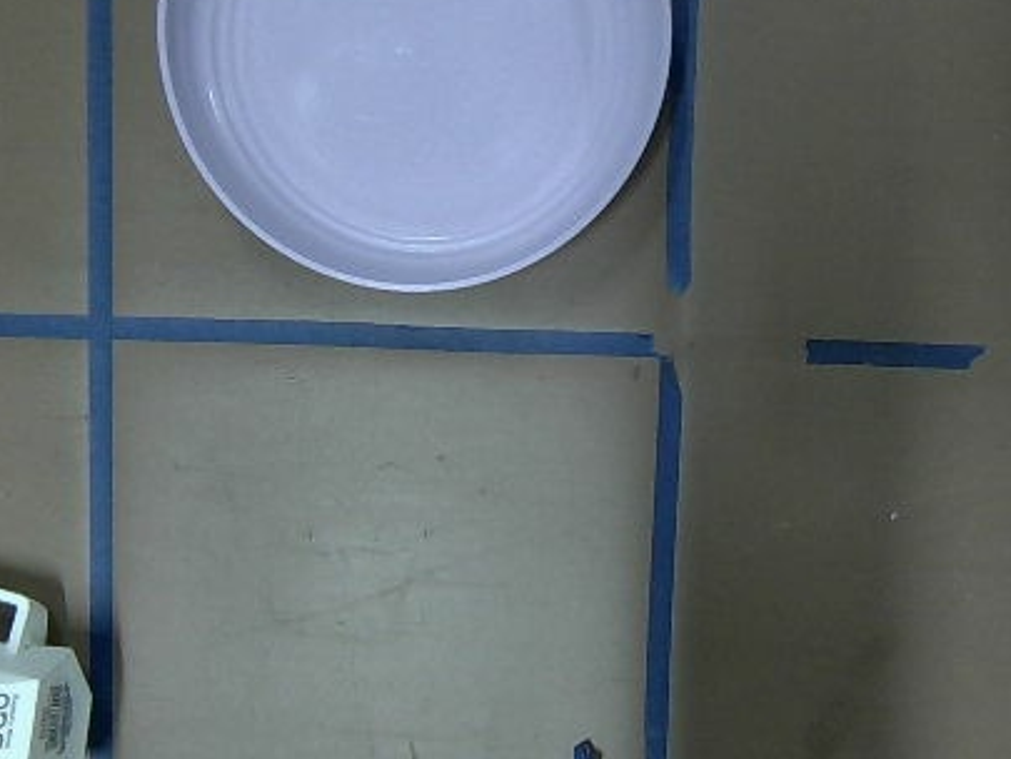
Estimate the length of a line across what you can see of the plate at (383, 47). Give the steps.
True size ≈ 19.9 cm
Edge pixels: (161, 47), (667, 47)
Size in the image = 667 − 161 = 506 px
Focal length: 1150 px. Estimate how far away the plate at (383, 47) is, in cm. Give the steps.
Depth = focal length × true size / size in the image = 1150 × 19.9 / 506 = 45.2 cm
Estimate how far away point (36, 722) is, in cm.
44.4
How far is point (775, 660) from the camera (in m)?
0.498
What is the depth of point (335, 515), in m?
0.493
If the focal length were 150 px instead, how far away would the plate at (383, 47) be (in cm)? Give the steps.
Depth = focal length × true size / size in the image = 150 × 19.9 / 506 = 5.9 cm
